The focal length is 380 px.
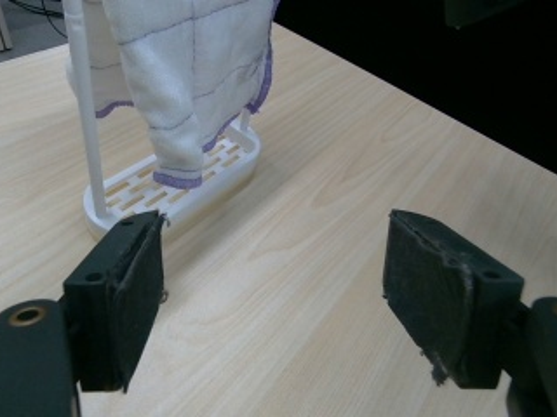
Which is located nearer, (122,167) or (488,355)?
(488,355)

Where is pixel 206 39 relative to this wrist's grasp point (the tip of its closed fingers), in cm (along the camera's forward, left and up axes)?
(8.1, 3.7, 9.6)

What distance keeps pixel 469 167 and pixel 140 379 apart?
1.307 feet

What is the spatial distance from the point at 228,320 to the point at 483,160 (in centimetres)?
36.2

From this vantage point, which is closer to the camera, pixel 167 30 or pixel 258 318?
pixel 167 30

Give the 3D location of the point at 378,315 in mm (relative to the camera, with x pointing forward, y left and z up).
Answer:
(287, -73, -79)

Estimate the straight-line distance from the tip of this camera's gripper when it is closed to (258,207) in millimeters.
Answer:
214

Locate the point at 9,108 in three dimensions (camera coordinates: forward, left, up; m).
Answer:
(0.330, 0.251, 0.094)

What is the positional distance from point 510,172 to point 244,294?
357mm

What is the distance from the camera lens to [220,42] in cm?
20.6

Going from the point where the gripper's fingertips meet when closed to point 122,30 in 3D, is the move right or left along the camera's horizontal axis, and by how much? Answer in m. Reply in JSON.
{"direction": "left", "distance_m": 0.065}

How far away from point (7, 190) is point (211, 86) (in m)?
0.189

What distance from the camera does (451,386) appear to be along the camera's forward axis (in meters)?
0.265

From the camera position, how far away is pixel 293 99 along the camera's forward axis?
44.9 centimetres

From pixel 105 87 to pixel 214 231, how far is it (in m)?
0.140

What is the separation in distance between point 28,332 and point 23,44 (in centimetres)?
182.5

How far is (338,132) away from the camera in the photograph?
1.399 feet

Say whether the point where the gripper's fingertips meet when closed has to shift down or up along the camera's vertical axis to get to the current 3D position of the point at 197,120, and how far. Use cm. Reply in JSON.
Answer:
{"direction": "up", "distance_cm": 5.6}

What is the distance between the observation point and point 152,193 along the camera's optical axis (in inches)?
11.49

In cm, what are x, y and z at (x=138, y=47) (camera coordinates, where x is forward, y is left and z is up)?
(15.8, 6.1, 7.0)

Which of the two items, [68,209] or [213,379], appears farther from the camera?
[68,209]

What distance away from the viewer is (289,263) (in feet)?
0.975

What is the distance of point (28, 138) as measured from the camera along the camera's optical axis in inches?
12.30

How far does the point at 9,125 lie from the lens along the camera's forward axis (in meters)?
0.317

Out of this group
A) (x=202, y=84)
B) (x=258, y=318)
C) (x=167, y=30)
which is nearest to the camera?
(x=167, y=30)

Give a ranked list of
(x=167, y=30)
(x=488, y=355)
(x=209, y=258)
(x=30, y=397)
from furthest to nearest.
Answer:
(x=209, y=258) > (x=167, y=30) > (x=488, y=355) > (x=30, y=397)

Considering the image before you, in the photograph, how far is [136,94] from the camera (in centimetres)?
17.2
